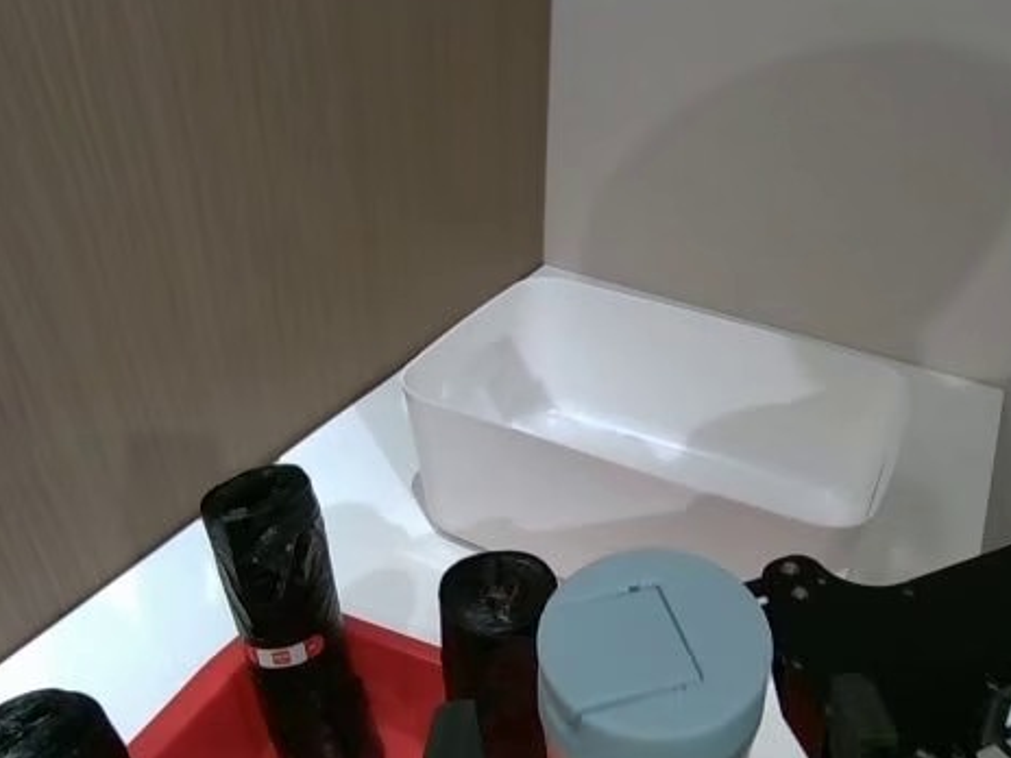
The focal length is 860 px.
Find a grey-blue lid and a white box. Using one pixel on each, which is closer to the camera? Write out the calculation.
Grey-blue lid: pixel (652, 637), depth ≈ 17.6 cm
White box: pixel (595, 419), depth ≈ 70.0 cm
Compare the depths: 17.6 < 70.0
Closer to the camera: grey-blue lid
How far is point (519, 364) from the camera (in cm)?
67.1
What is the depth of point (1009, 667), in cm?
21.8
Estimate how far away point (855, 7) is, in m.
0.70
